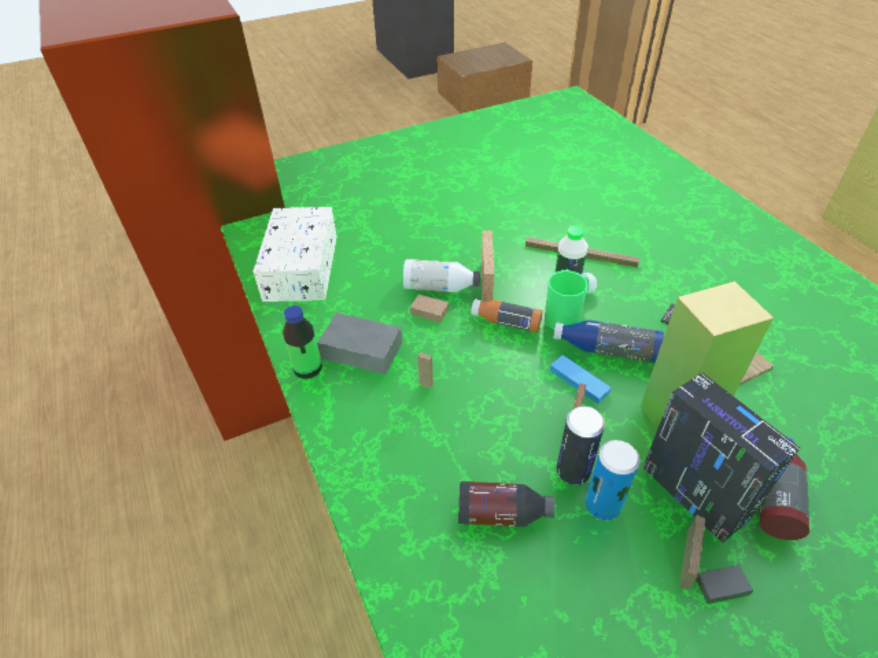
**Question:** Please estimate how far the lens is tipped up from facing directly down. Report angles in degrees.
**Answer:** 45

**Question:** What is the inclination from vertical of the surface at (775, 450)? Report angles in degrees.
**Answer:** 90

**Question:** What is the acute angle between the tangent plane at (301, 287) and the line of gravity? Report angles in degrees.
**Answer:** 0

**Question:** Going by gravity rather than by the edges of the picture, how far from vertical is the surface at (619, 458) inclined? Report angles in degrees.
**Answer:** 90

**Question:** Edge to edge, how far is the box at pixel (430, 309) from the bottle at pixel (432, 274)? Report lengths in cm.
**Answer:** 1.8

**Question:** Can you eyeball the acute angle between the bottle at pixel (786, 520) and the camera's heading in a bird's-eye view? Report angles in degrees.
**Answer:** 22

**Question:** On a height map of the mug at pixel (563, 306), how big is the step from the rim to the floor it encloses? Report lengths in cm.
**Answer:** 8.5

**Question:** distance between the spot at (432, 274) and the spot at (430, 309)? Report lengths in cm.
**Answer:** 7.3

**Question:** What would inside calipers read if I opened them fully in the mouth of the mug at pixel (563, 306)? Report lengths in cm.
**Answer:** 6.7

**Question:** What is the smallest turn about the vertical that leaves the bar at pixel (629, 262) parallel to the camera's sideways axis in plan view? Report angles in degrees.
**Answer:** 19

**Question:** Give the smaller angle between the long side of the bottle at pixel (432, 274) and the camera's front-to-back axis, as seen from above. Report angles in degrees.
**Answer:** 81

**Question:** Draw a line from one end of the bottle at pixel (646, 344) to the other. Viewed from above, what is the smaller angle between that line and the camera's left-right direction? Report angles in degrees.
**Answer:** 14

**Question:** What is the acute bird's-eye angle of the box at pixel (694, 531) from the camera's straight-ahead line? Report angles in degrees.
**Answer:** 24

